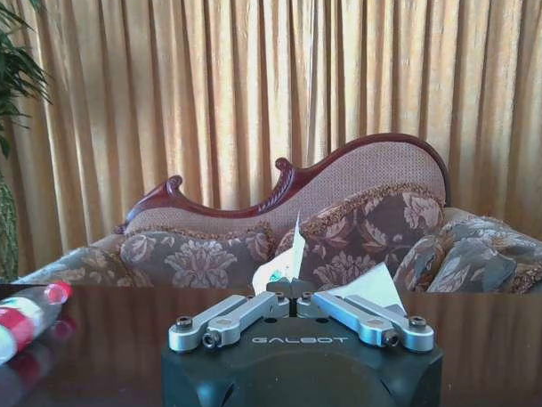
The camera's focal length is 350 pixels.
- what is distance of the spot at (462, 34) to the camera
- 2.09 meters
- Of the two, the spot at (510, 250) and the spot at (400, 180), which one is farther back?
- the spot at (400, 180)
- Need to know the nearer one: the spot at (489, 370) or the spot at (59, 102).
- the spot at (489, 370)
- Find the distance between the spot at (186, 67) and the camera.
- 2.23 meters
